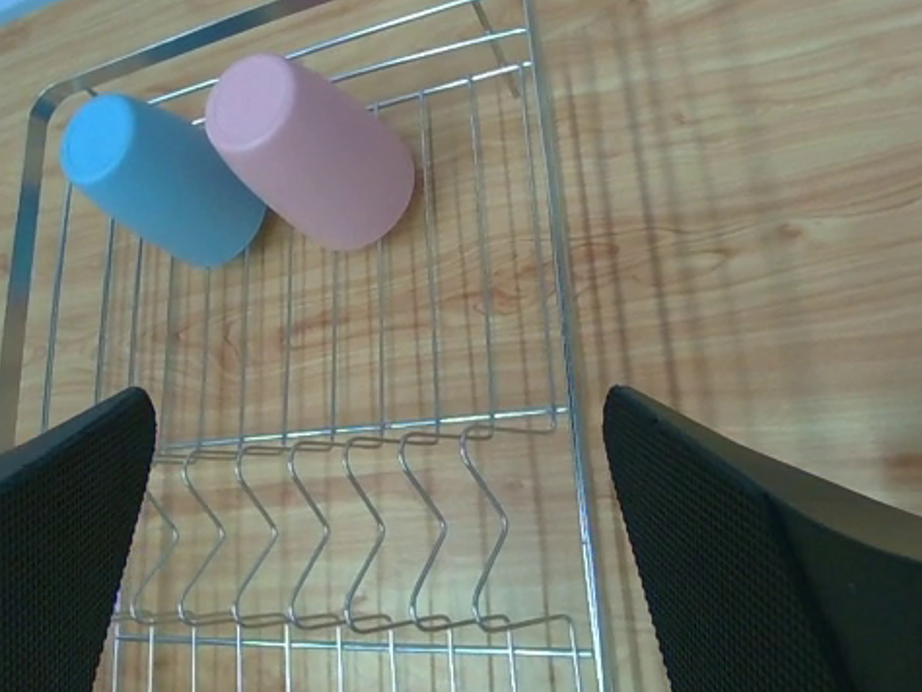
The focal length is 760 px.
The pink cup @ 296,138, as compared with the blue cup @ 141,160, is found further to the right in the image.
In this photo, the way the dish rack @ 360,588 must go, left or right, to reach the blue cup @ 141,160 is left.
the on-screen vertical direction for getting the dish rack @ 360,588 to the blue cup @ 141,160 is up
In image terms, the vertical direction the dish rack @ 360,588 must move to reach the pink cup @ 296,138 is up.
